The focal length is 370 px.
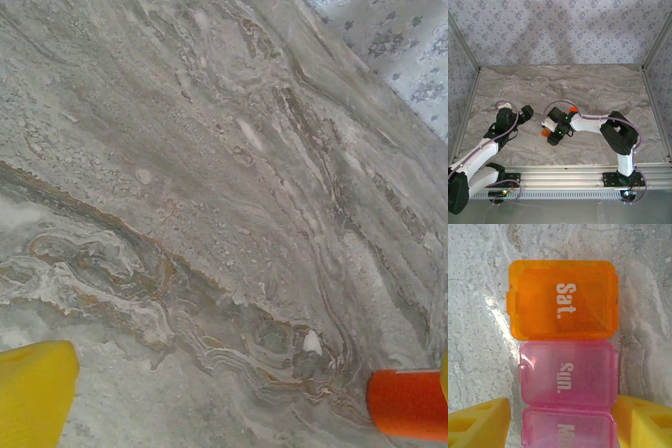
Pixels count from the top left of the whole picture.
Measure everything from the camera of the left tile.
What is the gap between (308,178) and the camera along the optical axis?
1.135 ft

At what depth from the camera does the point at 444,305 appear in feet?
1.45

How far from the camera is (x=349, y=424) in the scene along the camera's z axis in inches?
11.13

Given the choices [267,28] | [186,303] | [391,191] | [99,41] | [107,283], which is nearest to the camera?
[107,283]

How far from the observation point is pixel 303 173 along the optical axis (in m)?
0.34

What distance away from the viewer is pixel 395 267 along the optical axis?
396mm

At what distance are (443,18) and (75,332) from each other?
1.802 ft

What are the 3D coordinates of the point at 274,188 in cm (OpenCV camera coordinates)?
(4.3, -3.0, 31.3)

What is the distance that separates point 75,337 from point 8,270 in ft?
0.15

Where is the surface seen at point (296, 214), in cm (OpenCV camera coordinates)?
(6.4, -0.8, 32.0)

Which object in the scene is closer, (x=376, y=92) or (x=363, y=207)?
(x=363, y=207)

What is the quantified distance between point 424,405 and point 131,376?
0.717ft

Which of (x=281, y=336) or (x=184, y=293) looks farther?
(x=281, y=336)

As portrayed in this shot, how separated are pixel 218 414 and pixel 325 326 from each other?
4.77 inches

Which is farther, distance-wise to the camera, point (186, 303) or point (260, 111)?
point (260, 111)

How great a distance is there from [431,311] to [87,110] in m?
0.42

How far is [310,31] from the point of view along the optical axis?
44.0 cm

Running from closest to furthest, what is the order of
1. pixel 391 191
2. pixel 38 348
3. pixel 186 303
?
pixel 38 348
pixel 186 303
pixel 391 191

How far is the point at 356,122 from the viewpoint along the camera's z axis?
443mm

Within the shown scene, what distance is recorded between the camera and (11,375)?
74 mm

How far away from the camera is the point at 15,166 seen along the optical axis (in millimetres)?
197

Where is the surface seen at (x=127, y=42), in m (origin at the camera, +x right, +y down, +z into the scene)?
(-0.068, -0.129, 0.265)

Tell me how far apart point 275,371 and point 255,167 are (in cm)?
16.0
